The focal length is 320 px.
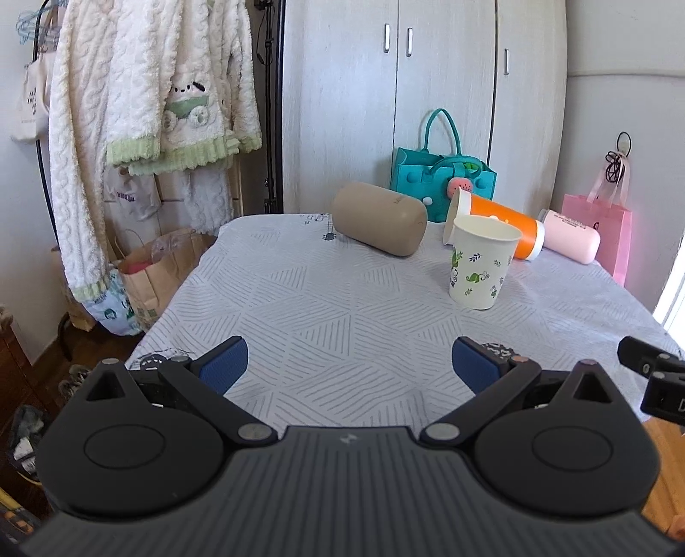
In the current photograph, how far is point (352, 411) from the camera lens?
0.623 feet

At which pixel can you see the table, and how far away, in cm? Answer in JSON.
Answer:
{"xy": [320, 300], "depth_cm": 30.4}

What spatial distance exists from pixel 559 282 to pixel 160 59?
30.17 inches

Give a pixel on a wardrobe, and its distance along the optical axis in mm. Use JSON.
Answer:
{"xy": [385, 86], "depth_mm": 863}

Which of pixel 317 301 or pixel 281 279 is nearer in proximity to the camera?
pixel 317 301

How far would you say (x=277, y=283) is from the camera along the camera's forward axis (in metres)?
0.326

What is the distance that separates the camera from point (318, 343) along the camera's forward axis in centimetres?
24.9

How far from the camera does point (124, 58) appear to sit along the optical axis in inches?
15.40

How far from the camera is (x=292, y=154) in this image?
3.076 feet

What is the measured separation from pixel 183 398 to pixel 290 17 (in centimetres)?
102.2

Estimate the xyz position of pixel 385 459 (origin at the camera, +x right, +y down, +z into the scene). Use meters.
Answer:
(0.007, 0.037, 0.052)

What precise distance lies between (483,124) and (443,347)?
3.144 feet

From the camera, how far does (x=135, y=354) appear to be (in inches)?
8.26

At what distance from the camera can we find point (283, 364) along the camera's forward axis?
225 millimetres

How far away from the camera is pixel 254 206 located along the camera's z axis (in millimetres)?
1204

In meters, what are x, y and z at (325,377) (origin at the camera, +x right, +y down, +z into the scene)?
(-0.015, 0.079, 0.217)

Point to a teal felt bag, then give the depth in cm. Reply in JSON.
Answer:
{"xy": [441, 180], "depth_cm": 80.5}

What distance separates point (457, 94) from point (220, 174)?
80.8 centimetres

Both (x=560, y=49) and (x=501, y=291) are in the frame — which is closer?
(x=501, y=291)

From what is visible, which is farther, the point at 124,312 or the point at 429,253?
the point at 124,312
